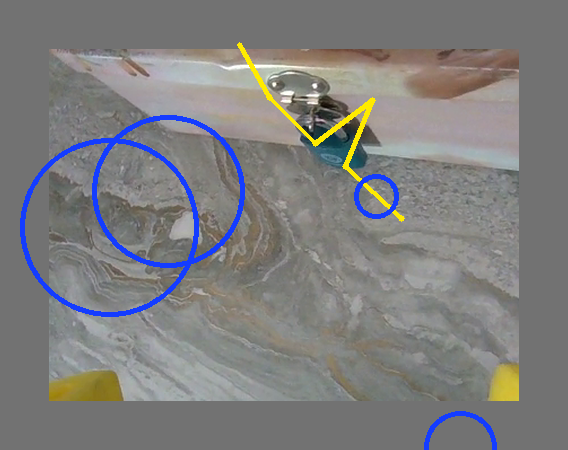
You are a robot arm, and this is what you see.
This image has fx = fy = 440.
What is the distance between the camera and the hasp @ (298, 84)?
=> The hasp @ (298, 84) sits about 15.8 cm away.
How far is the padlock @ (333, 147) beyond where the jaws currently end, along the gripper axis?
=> The padlock @ (333, 147) is 11.6 cm ahead.
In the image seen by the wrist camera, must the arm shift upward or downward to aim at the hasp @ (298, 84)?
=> Shift up.
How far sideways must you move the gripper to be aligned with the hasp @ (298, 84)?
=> Roughly 0.3 cm to the left for the hasp @ (298, 84).
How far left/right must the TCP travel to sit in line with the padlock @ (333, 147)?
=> It comes to 1.2 cm to the right.
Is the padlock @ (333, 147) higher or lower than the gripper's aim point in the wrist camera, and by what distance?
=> 1.9 cm up.
